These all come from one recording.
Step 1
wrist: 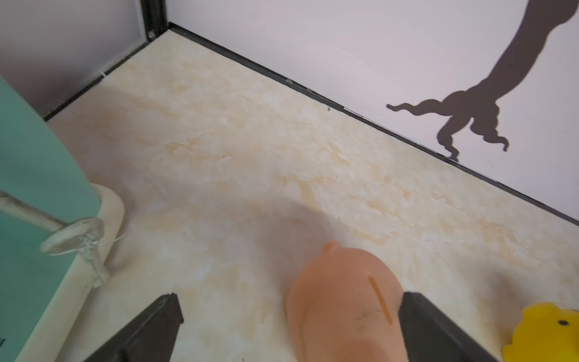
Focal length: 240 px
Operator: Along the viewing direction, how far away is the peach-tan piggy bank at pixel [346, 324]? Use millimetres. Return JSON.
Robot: {"value_mm": 167}
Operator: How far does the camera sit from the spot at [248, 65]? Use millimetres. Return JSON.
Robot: {"value_mm": 450}
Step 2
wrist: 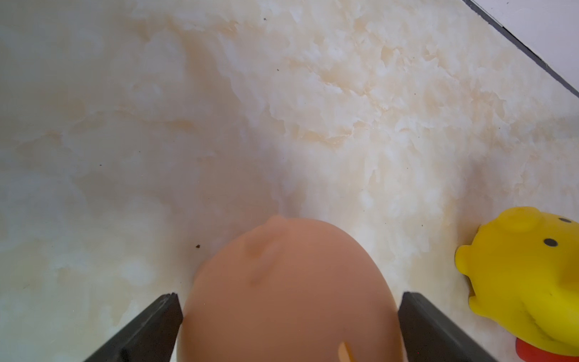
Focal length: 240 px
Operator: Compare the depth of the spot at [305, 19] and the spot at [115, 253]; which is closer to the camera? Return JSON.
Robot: {"value": "spot at [115, 253]"}
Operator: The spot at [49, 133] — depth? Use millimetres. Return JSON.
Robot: {"value_mm": 123}
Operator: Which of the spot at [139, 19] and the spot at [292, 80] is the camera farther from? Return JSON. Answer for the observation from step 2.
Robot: {"value": "spot at [292, 80]"}
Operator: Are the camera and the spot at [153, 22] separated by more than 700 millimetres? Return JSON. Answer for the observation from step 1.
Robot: {"value": false}
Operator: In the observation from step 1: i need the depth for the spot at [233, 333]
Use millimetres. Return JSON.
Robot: {"value_mm": 226}
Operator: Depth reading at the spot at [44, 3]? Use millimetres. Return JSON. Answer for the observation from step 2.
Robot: {"value_mm": 124}
